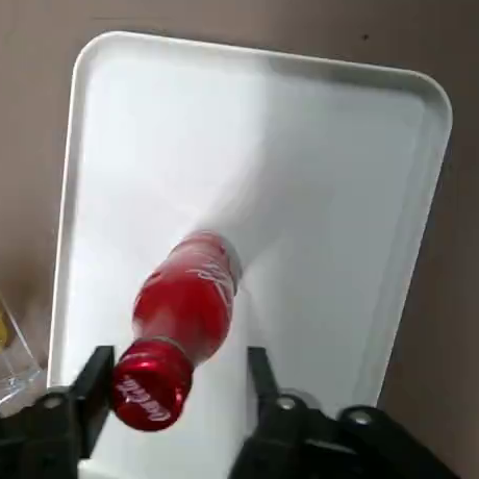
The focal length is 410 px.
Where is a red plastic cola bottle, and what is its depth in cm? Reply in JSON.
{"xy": [182, 314], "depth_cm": 18.0}
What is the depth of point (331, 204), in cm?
29.9
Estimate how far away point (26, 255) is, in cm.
33.9
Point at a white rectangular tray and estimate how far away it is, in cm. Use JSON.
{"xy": [307, 158], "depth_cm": 29.5}
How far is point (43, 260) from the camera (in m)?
0.338
